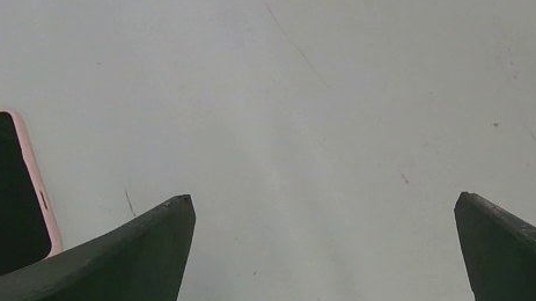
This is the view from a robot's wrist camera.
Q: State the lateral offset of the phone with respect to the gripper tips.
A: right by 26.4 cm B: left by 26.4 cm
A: B
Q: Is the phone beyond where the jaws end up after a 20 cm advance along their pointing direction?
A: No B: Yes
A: A
